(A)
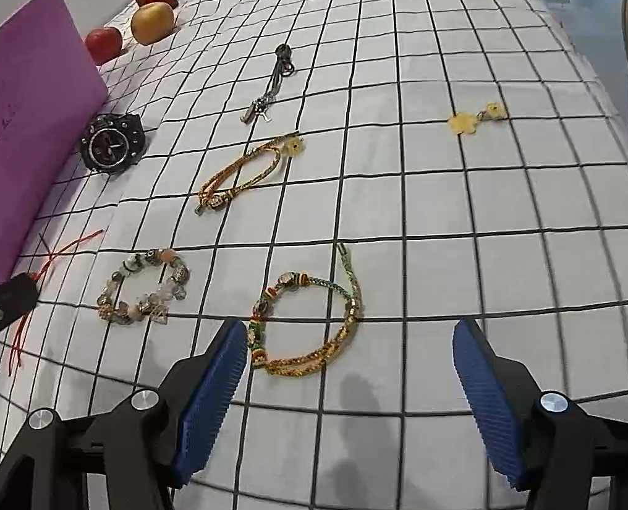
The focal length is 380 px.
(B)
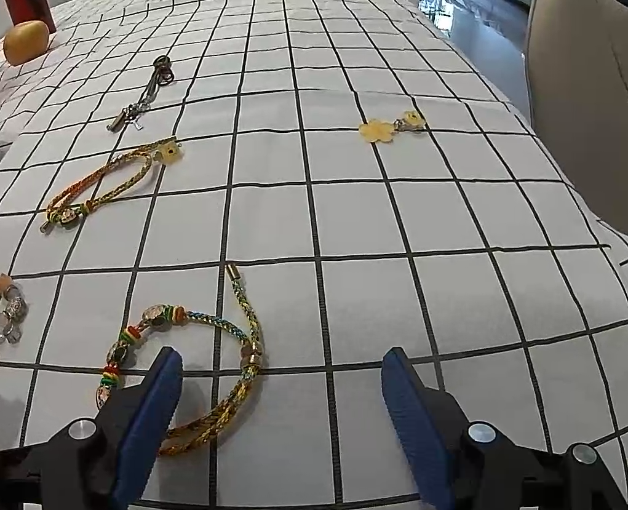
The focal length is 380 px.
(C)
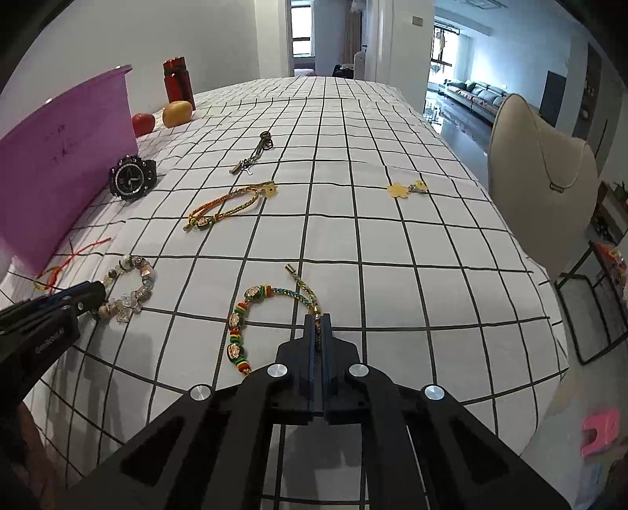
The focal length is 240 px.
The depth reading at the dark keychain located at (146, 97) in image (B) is 242 mm.
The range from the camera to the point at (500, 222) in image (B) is 169 mm.
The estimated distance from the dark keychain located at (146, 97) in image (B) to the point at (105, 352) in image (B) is 199 mm.
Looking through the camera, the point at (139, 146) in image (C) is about 363 mm away.
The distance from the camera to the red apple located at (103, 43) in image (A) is 483 mm.
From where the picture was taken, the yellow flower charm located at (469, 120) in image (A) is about 233 mm away.
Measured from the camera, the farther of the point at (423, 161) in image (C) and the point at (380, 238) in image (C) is the point at (423, 161) in image (C).
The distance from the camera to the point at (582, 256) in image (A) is 165 mm.
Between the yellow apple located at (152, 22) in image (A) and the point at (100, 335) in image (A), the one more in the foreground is the point at (100, 335) in image (A).
